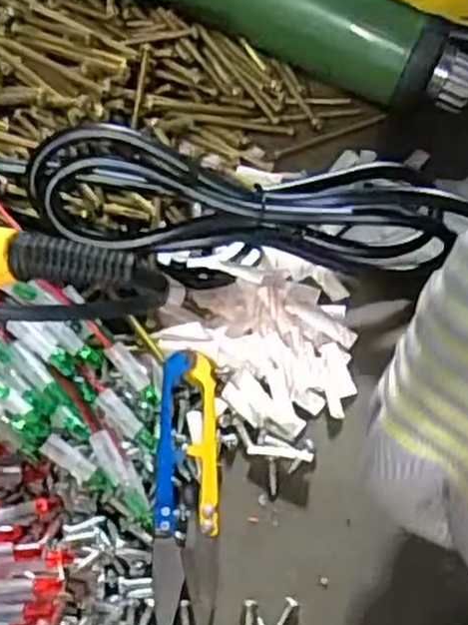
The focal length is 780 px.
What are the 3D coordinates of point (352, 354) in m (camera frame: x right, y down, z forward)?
(0.045, 0.017, 0.297)

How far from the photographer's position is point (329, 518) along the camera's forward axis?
0.872 ft

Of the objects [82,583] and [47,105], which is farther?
[47,105]

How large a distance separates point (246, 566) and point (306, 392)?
6.7 centimetres

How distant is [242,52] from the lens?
1.188 ft

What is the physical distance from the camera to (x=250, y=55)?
0.36 meters

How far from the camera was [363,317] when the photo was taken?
30.6 cm

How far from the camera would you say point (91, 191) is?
0.995ft

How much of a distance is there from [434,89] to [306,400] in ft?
0.50

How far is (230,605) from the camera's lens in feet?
0.82

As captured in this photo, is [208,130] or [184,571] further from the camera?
[208,130]

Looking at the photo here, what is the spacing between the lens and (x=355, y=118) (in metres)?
0.36

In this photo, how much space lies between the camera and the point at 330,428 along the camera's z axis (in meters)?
0.28

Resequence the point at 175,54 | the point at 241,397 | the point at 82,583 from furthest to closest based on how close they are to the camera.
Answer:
the point at 175,54
the point at 241,397
the point at 82,583

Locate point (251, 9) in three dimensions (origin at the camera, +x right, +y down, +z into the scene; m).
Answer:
(0.008, -0.129, 0.349)

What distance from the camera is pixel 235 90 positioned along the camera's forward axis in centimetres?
35.3

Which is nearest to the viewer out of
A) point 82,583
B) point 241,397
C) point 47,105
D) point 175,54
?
point 82,583

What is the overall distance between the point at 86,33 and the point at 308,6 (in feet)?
0.31

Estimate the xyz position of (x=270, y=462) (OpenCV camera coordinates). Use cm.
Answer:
(1.3, 5.3, 27.1)

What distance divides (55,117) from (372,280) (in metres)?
0.14

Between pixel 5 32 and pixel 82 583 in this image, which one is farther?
pixel 5 32

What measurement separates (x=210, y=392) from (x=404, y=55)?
17.0 centimetres

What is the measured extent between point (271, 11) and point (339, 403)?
17.4 cm
